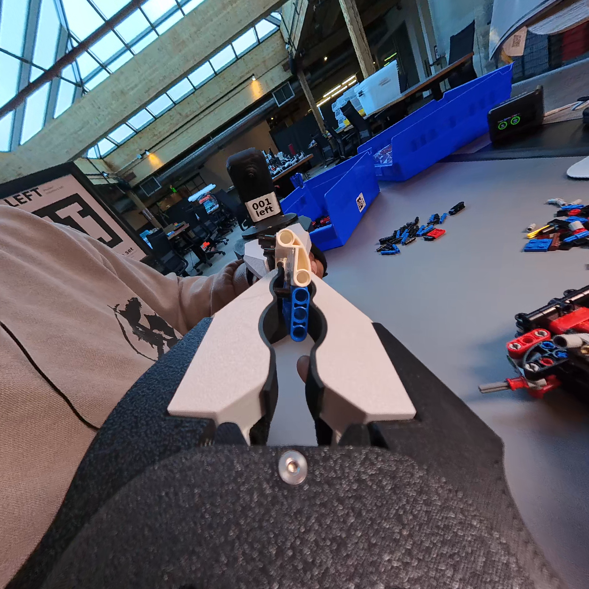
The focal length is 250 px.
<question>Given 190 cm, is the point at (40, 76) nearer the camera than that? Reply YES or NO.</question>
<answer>NO</answer>
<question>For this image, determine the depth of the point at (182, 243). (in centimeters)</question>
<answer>466.8 cm</answer>
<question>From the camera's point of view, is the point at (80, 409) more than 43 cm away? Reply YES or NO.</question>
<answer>NO</answer>
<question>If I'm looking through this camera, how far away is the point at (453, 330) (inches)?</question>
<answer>8.3 in</answer>
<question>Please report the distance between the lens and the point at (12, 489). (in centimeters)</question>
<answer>13.6 cm</answer>
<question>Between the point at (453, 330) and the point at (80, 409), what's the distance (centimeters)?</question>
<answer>30.3 cm</answer>
